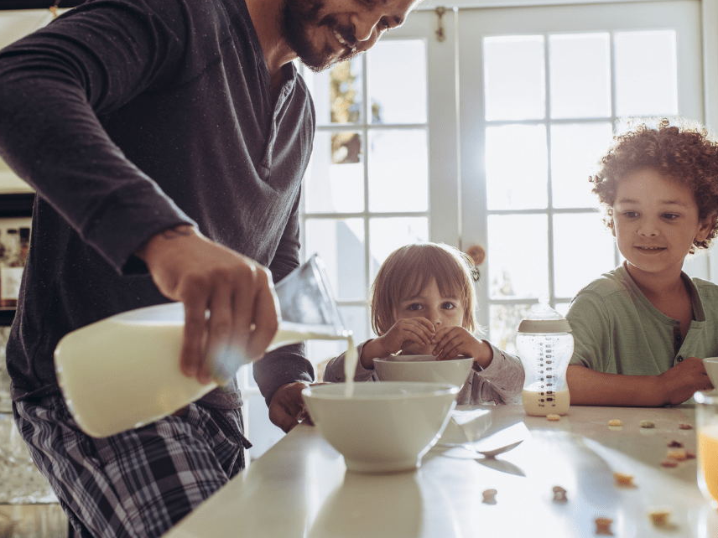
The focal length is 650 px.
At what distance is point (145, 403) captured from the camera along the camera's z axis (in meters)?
0.53

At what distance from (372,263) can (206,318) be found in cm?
194

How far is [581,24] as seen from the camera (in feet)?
7.70

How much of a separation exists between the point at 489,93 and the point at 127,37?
189cm

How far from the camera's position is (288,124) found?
3.67 ft

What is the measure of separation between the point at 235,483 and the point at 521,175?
2002mm

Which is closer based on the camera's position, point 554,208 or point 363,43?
point 363,43

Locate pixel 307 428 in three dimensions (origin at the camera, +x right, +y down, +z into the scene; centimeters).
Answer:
(-7, 21, 84)

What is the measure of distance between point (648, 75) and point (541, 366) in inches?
71.1

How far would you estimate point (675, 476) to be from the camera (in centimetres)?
58

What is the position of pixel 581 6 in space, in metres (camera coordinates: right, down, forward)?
(0.81, -0.96, 2.34)

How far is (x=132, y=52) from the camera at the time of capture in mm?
699

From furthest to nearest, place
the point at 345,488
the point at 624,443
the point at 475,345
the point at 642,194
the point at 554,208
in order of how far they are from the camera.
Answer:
the point at 554,208 → the point at 642,194 → the point at 475,345 → the point at 624,443 → the point at 345,488

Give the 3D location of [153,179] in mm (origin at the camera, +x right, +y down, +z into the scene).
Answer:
(-271, -118, 858)

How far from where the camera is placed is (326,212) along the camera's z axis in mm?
2446

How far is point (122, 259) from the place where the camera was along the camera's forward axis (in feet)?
1.61

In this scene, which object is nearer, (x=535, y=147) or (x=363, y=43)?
(x=363, y=43)

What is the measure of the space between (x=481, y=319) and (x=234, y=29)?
1660 mm

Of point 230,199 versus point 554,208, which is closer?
point 230,199

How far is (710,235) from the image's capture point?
1552 millimetres

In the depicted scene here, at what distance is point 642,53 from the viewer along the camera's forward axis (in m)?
2.34

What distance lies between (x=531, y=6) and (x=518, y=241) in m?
0.86

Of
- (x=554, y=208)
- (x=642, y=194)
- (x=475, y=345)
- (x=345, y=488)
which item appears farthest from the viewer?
(x=554, y=208)
